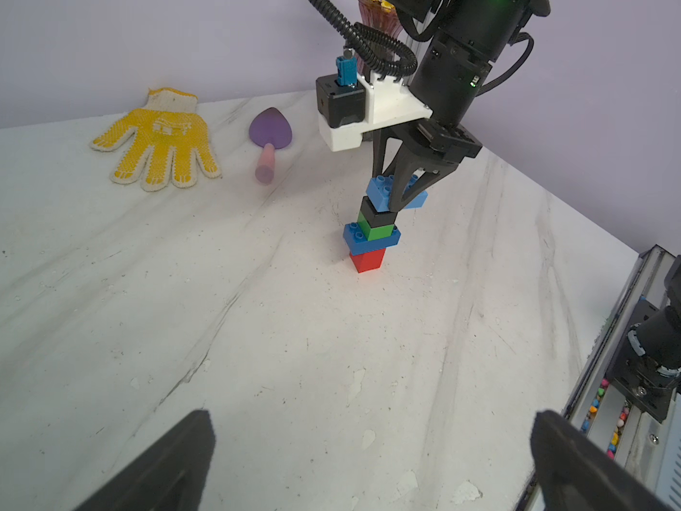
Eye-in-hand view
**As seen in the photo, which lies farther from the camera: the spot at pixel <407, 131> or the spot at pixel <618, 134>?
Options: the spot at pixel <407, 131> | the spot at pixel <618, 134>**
the spot at pixel <618, 134>

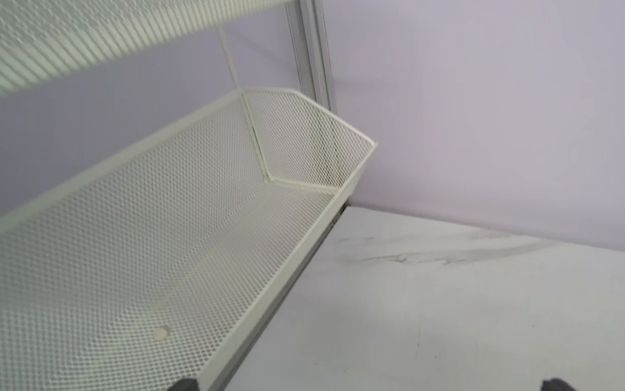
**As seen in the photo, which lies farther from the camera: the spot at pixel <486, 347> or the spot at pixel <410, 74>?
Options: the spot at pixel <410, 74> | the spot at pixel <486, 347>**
the spot at pixel <410, 74>

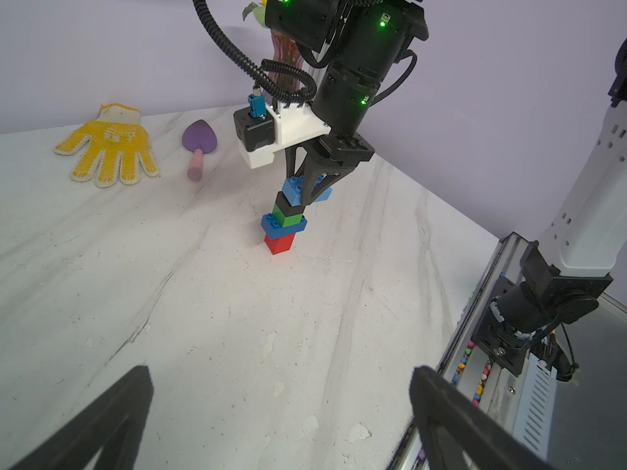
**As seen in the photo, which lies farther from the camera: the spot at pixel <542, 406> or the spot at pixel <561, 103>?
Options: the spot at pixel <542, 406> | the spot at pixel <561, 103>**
the spot at pixel <561, 103>

